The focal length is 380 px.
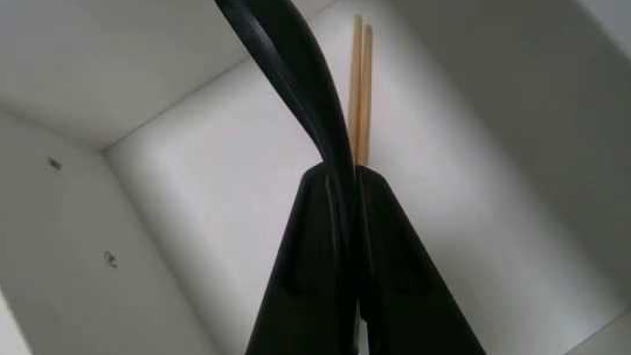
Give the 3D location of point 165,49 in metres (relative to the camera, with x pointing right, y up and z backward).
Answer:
(-0.088, 0.075, -0.225)

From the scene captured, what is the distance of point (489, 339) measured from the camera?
0.805 feet

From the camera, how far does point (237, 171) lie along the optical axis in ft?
0.902

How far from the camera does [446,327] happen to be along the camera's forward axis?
71 millimetres

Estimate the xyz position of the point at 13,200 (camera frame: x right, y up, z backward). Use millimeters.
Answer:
(-127, -10, -158)

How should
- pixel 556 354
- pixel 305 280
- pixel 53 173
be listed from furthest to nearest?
pixel 556 354, pixel 53 173, pixel 305 280

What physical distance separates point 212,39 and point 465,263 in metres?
0.220

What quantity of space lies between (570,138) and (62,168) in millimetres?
325

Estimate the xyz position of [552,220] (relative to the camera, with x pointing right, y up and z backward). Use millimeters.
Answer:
(160, -29, -259)

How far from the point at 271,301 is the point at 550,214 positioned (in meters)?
0.249

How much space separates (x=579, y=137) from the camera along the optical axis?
269 millimetres

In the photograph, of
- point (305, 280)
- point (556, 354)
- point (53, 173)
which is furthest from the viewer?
point (556, 354)

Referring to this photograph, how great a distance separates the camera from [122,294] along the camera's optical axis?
19.0 centimetres

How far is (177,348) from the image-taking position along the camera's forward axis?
0.206 metres

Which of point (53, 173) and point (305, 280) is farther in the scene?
point (53, 173)

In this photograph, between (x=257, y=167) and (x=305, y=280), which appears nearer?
(x=305, y=280)

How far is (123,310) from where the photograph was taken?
0.599 ft

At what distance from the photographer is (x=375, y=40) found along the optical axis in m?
0.291

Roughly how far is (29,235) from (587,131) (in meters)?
0.332

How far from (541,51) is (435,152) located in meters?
0.110

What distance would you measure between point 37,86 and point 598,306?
354 millimetres

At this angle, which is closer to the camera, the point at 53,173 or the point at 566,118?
the point at 53,173

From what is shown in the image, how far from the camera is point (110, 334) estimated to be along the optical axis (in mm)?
163
